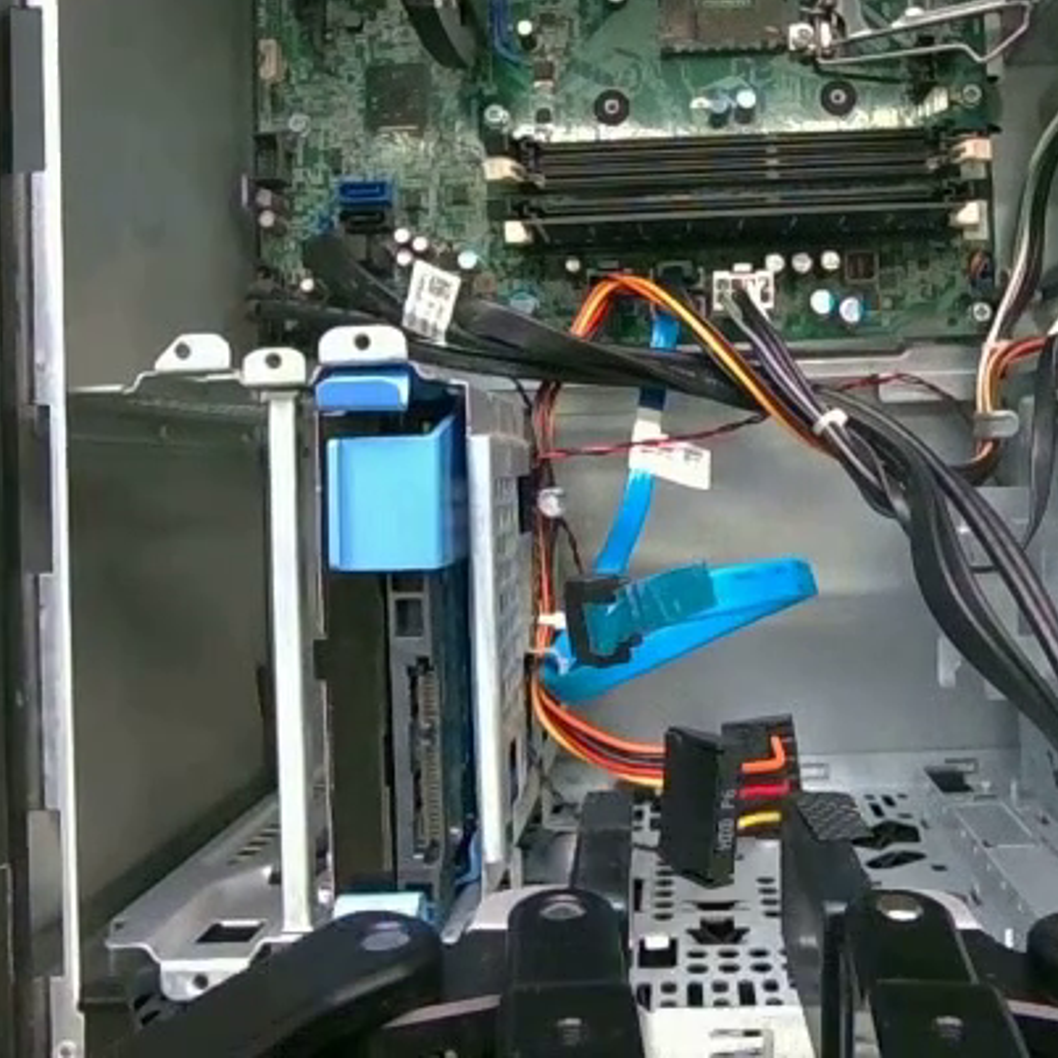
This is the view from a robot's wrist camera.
Check which of the black connector at (706, 767) and the motherboard at (564, 59) is farther from the camera.
The motherboard is further away.
What does the black connector at (706, 767) measure lengthwise?
I make the black connector at (706, 767) about 2.4 cm.
